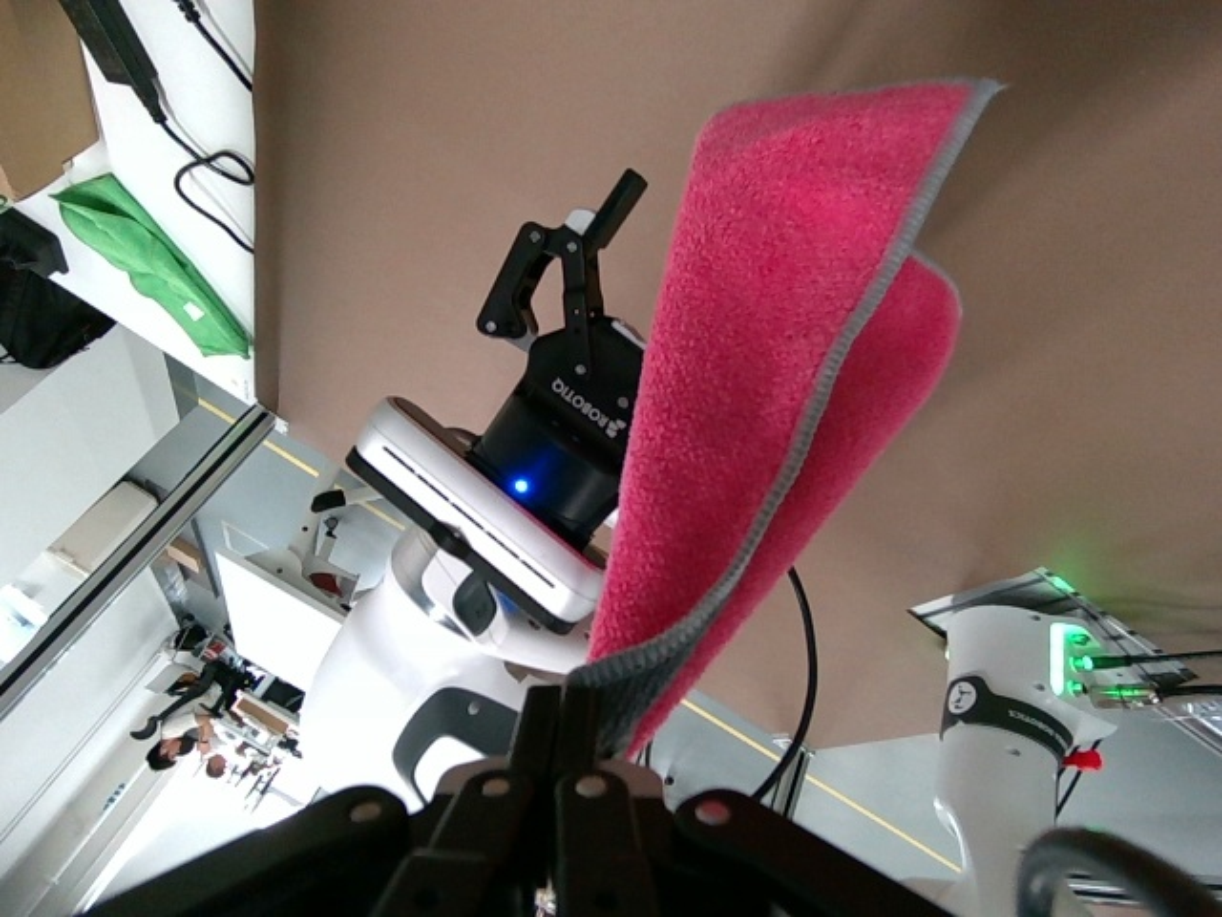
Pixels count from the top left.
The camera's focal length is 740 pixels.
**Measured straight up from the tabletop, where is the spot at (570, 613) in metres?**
0.398 m.

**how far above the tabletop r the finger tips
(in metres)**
0.488 m.

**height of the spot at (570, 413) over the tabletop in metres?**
0.320 m.

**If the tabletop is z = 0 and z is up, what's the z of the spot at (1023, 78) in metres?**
0.000 m.

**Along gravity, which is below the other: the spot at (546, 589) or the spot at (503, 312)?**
The spot at (503, 312).

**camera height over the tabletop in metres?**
0.528 m.

